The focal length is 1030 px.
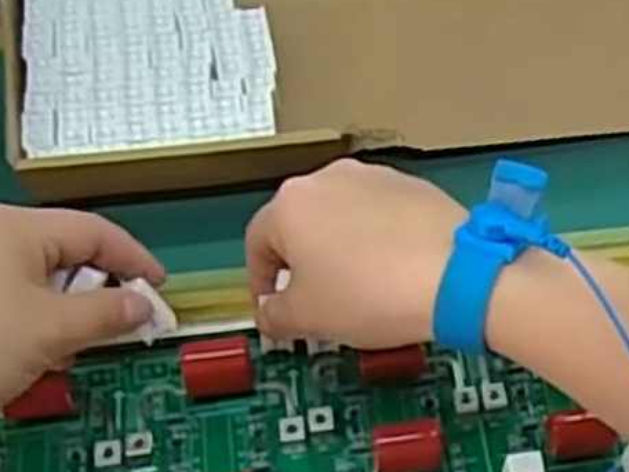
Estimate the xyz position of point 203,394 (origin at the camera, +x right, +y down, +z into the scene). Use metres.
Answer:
(-0.045, 0.066, 0.441)

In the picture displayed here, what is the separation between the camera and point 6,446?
1.456ft

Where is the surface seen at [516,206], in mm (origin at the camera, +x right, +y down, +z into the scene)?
(70, -10, 349)

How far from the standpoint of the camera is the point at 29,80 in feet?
1.616

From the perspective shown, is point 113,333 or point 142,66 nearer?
point 113,333

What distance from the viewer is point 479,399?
43.1 cm

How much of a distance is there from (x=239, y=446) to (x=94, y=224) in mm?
108

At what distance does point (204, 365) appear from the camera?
435mm

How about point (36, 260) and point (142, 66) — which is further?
point (142, 66)

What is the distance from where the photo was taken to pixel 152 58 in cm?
49.7

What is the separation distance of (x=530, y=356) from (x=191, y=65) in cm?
23.6

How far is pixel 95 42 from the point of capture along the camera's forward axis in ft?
1.644

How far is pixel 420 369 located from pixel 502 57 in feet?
0.571

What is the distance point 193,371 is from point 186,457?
3.5 cm

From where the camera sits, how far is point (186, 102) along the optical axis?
19.19 inches

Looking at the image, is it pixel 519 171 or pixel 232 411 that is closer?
pixel 519 171

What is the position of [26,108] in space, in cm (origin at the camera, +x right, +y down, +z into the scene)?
(-12.8, -5.8, 48.8)

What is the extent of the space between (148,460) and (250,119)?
0.159m

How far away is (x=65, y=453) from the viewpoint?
43.8 cm

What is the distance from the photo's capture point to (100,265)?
41.4cm

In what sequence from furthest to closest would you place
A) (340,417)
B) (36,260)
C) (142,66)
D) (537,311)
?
(142,66), (340,417), (36,260), (537,311)

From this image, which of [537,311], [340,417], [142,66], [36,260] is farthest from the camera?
[142,66]

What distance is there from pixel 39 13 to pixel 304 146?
146 mm
